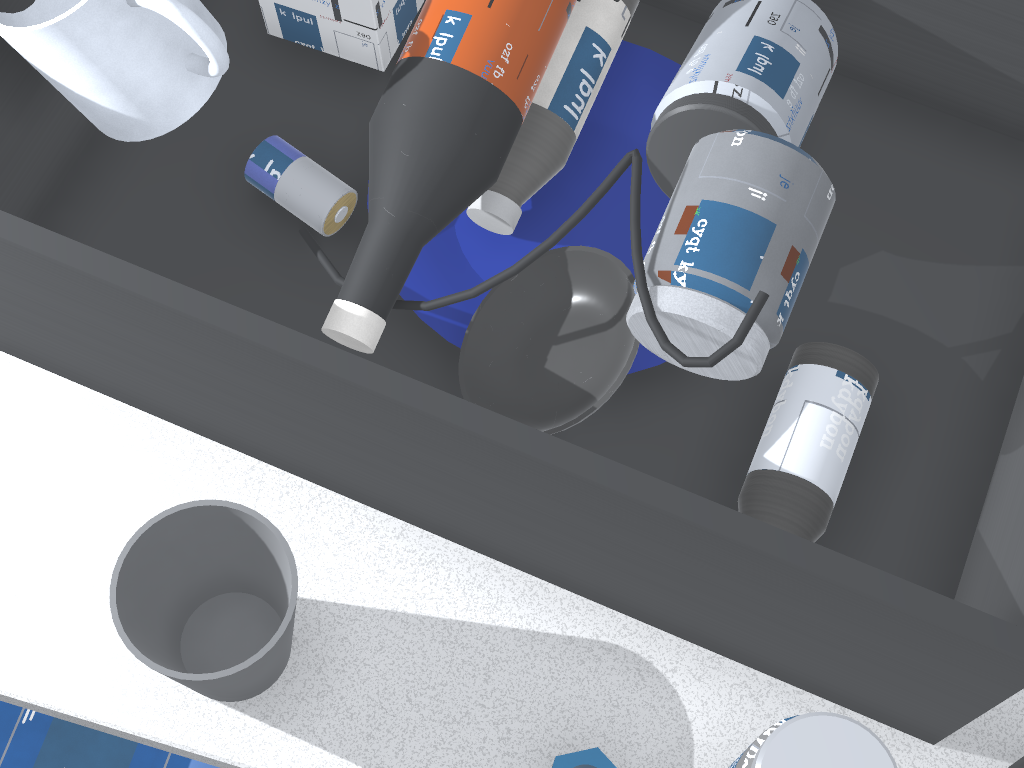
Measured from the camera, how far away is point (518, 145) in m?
0.862

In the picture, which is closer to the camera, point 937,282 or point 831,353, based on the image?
point 831,353

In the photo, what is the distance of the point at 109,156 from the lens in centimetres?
91.2

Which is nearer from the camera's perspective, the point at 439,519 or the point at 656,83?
the point at 439,519

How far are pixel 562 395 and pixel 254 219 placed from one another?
22.9 centimetres

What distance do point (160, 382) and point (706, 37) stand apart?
36.1 cm

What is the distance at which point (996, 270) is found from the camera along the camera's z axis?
0.904 metres

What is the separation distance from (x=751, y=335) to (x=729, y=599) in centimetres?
12.8

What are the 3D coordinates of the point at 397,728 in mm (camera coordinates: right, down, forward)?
(-60, 181, 780)

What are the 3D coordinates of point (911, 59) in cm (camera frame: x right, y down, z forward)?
(24.7, -20.1, 92.0)

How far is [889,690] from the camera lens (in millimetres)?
741

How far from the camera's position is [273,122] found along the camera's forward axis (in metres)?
0.927

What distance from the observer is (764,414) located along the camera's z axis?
0.859 m

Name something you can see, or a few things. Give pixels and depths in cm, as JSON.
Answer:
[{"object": "bottle", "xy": [556, 110], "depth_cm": 86.6}, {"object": "mug", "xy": [124, 59], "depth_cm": 75.4}]

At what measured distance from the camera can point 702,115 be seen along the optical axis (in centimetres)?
79.4

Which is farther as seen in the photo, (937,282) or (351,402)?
(937,282)

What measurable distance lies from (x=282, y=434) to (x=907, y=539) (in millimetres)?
350

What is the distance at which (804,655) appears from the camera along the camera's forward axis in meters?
0.747
